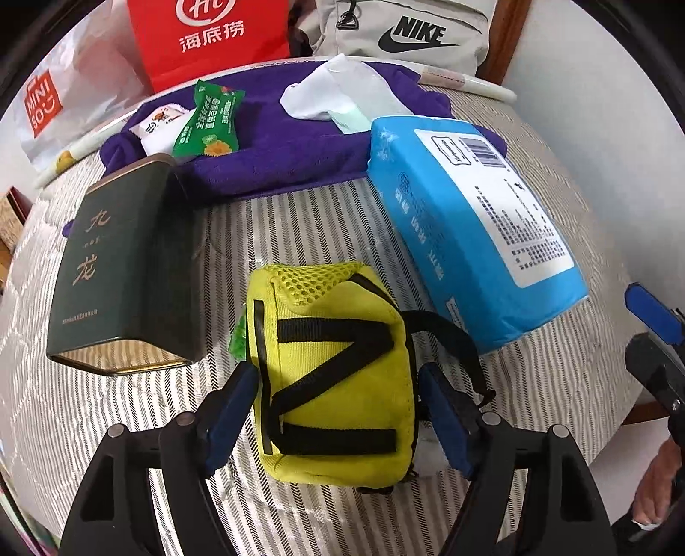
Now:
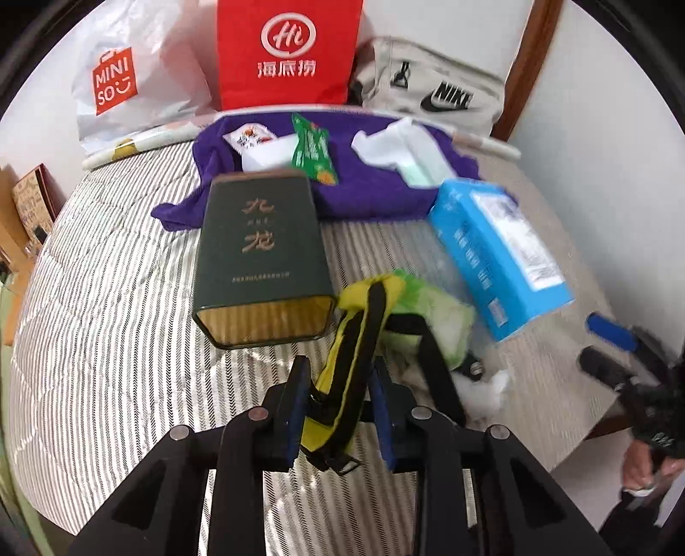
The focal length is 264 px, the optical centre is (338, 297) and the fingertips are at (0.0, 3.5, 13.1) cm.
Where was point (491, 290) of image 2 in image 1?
[446, 281]
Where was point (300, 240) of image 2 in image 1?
[118, 261]
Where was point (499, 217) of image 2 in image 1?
[461, 163]
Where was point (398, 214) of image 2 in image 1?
[320, 176]
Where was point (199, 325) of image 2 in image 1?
[71, 362]
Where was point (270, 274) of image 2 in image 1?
[84, 313]
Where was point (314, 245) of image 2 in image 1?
[127, 266]
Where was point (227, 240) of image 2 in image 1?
[68, 270]
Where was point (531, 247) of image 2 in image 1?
[518, 211]
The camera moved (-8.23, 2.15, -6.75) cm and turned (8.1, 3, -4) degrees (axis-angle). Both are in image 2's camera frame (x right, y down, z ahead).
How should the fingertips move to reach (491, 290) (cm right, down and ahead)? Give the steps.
Match in image 1: (446, 281)
Lens distortion: too large to triangulate
Depth ≈ 20.1 cm
Right of the camera ≈ 13.2 cm
Down from the camera ≈ -0.6 cm
From the fingertips = (right, down, depth) - fingertips = (13.2, -0.6, 20.1) - (0.0, 3.5, 13.1) = (13.2, -4.1, 7.0) cm
Between the fingers? no
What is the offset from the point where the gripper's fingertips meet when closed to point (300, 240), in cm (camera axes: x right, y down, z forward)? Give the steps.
Match in image 1: (118, 261)
Lens distortion: too large to triangulate
Depth ≈ 15.2 cm
Right of the camera ≈ -2.3 cm
Down from the camera ≈ -3.4 cm
From the fingertips = (right, down, depth) - fingertips = (-2.3, -3.4, 15.2) - (0.0, 3.5, 13.1) = (-2.3, -6.9, 2.1) cm
Between the fingers? no
